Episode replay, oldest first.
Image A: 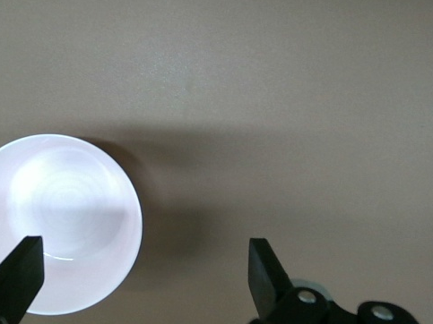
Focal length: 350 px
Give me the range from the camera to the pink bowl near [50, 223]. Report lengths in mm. 269mm.
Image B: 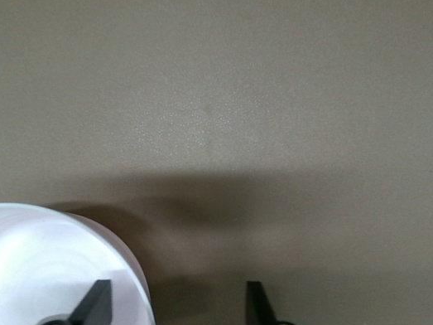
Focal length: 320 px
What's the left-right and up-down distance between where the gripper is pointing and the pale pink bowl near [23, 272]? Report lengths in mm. Left 85mm, up 7mm.
